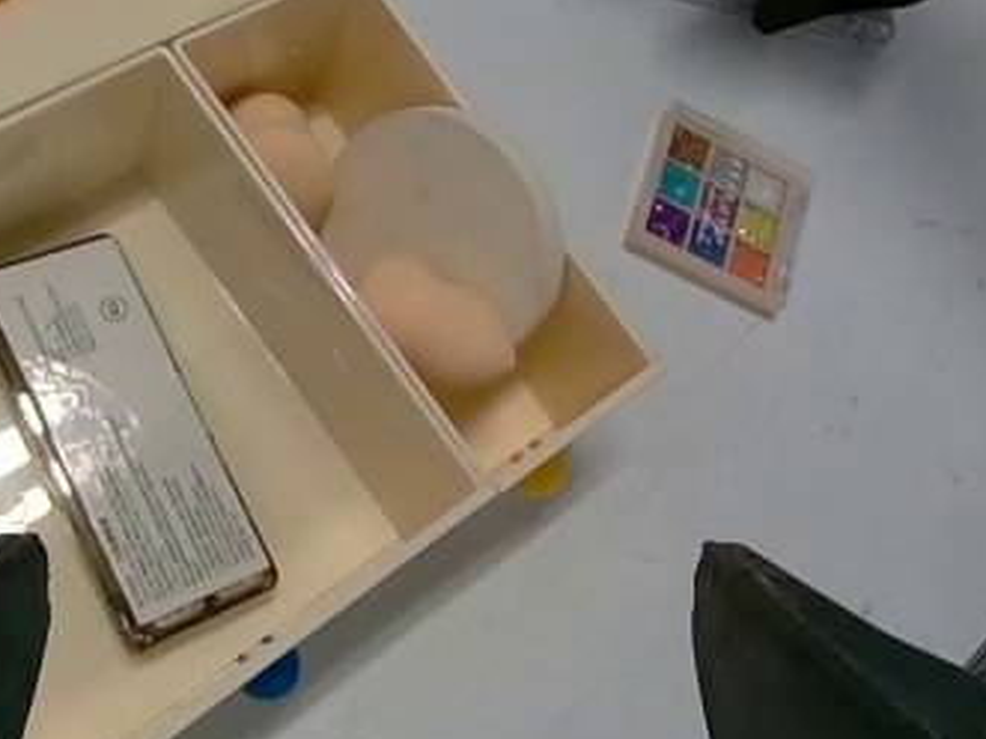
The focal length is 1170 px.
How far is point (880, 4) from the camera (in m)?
0.492
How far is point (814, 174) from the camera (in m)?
0.506
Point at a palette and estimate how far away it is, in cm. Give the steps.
Pixel: (716, 219)
Edges: (643, 172), (792, 246)
Size in the image = √((792 − 643)² + (246 − 172)²) = 166 px
Actual size ≈ 7.1 cm
Depth = focal length × actual size / size in the image = 1170 × 7.1 / 166 = 50.0 cm
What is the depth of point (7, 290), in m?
0.365
